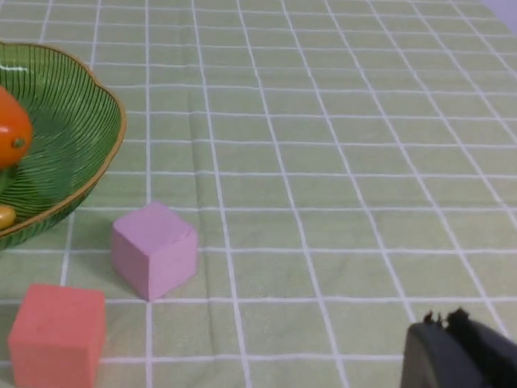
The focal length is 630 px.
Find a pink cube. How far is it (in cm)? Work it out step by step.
Location: (154, 247)
Edges: (132, 211), (177, 286)
Size in the image = √((177 − 132)² + (286 − 211)²) = 87 px
Physical size ≈ 5.0 cm
Distance from the camera = focal length × physical size / size in the image = 630 × 5.0 / 87 = 36.2 cm
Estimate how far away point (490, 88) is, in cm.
58.6
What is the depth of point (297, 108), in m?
0.539
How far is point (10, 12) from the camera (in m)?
0.653
